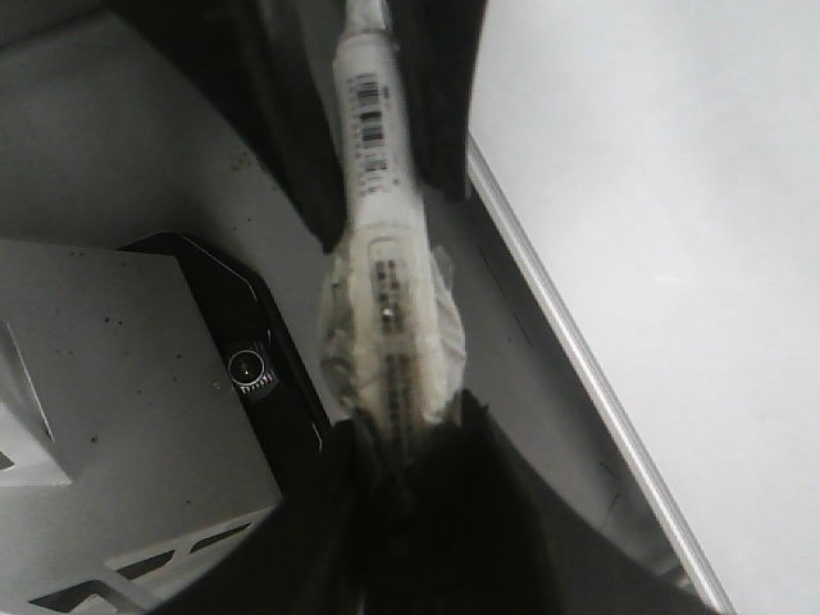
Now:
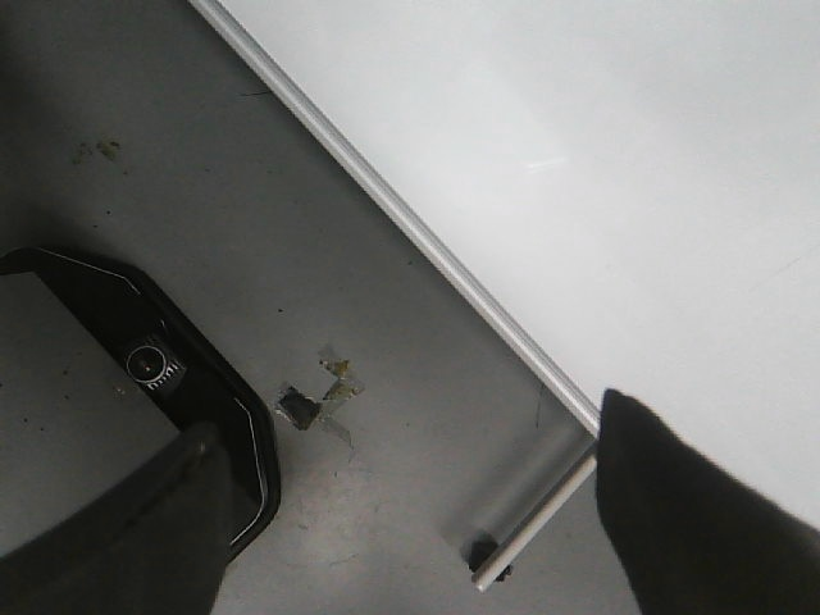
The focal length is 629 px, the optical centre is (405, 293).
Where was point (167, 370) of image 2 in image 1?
[262, 379]
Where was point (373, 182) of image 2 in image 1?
[532, 265]
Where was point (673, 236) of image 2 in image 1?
out of view
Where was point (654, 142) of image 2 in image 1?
out of view
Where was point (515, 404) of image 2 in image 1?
[580, 513]
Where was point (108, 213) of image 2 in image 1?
[248, 220]
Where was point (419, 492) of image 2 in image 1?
hidden
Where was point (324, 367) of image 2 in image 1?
hidden
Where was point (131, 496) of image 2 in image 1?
on the gripper
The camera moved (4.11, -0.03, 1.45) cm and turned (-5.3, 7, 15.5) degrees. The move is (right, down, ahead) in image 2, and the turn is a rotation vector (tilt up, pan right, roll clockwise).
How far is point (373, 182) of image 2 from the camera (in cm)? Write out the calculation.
Same point in image 1: (532, 265)
Lens distortion: small
Without the rotation = (532, 265) rotated by (5.3, -7, -15.5) degrees = (436, 185)
Disparity in x = 436 - 373 = 63 px
Pixels from centre = 436 - 405 = 31 px
Depth = (focal length · move right - pixels from centre · move ahead) / disparity = (629 · 4.11 - 31 · 1.45) / 63 = (2585.19 - 44.95) / 63 = 2540.24 / 63 = 40.3 cm
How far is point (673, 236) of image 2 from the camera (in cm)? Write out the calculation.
Same point in image 1: out of view, so can't triangulate
Estimated depth ≈ 31.7 cm
